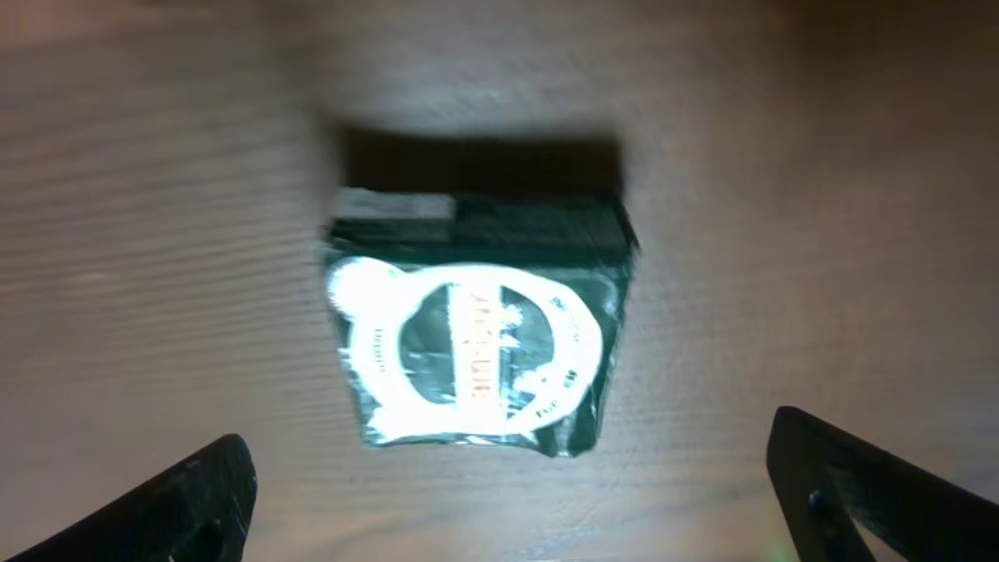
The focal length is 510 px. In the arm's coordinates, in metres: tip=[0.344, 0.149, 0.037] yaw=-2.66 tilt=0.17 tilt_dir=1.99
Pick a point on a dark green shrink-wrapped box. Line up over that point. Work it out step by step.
Dark green shrink-wrapped box: pixel (476, 281)
Where the gripper would land: (495, 387)
Error right in the picture: about -0.004 m
Error up in the picture: about 0.027 m
Picture right, in the arm's axes = (cos(yaw), sin(yaw)) = (cos(-2.66), sin(-2.66)) = (-0.886, -0.463)
Picture up, in the arm's axes = (-sin(yaw), cos(yaw)) = (0.463, -0.886)
Move = error right * picture right + error up * picture up = -0.004 * (-0.886, -0.463) + 0.027 * (0.463, -0.886) = (0.016, -0.022) m
New position = tip + move = (0.344, 0.149) + (0.016, -0.022) = (0.360, 0.127) m
Distance to move = sqrt(0.016^2 + (-0.022)^2) = 0.027 m
Lined up already (within 0.02 m)? 0.027 >= 0.02, so no
